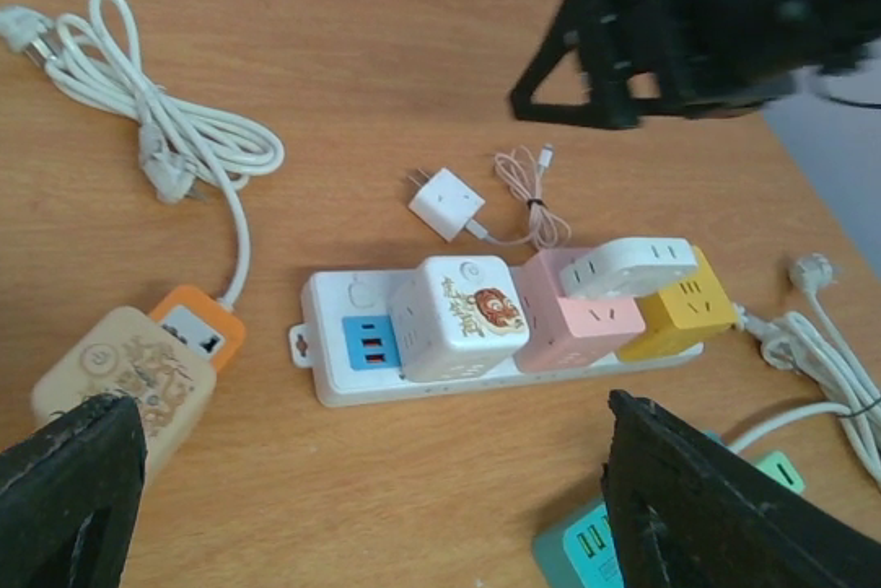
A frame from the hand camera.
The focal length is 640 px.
Q1. Order the yellow cube at 689,310 and the teal power strip at 577,561 by distance to the camera: which is closest?
Options: the teal power strip | the yellow cube
A1. the teal power strip

Q2. Depth of the plug at 447,204 from the viewer?
Options: 29 inches | 19 inches
A2. 19 inches

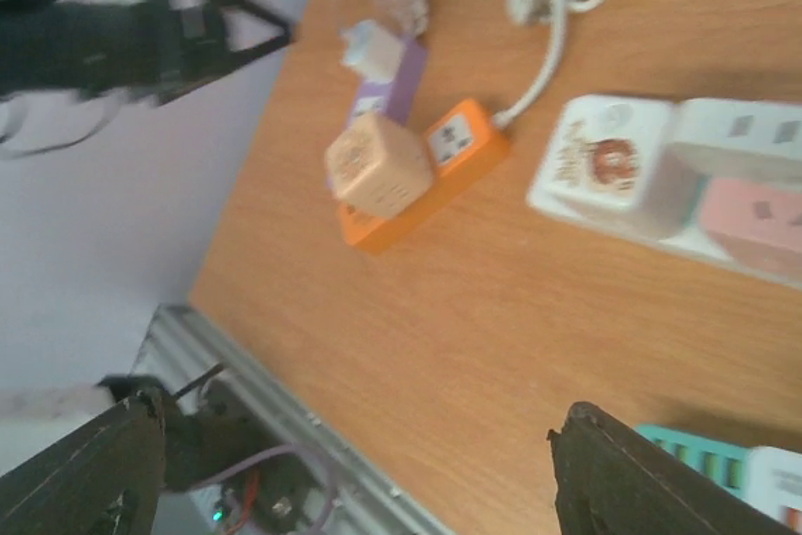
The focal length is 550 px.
Q3. Depth of the cream cube at 377,162 from the viewer?
Options: 24 inches | 10 inches | 15 inches
A3. 15 inches

